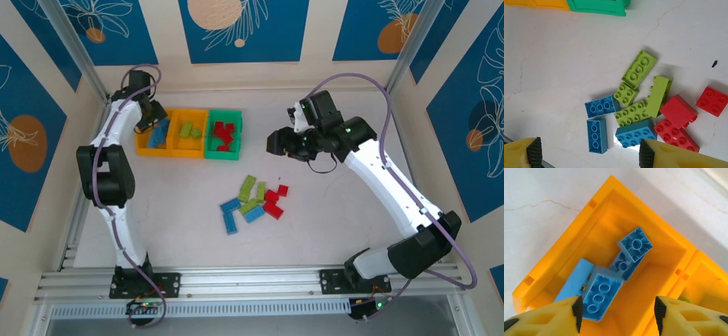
What's the approach-axis offset to the green bin near (589, 4) from the fingertips? (Unit: metres) Roughly is fine. 0.31 metres
Need the vertical delta between the gripper's pointing axis and the green bin near (589, 4) in tool coordinates. (Unit: metres) Roughly is fine. up: 0.03 metres
